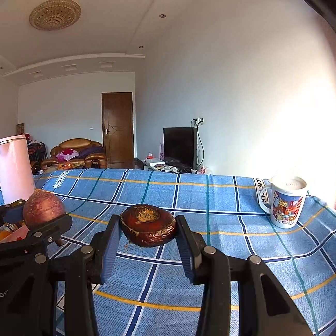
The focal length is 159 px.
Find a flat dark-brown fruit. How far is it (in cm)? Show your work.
Position in the image: (149, 225)
Edges: (121, 225), (175, 225)
Apparent size = 175 - 121 = 54 px
Actual size: about 3.7 cm
Distance from the camera = focal length * actual size / apparent size = 159 * 3.7 / 54 = 10.9 cm
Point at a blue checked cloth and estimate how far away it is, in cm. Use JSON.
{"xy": [228, 244], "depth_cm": 22.6}
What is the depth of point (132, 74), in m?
3.898
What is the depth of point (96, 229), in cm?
28.6
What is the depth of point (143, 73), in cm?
321.4
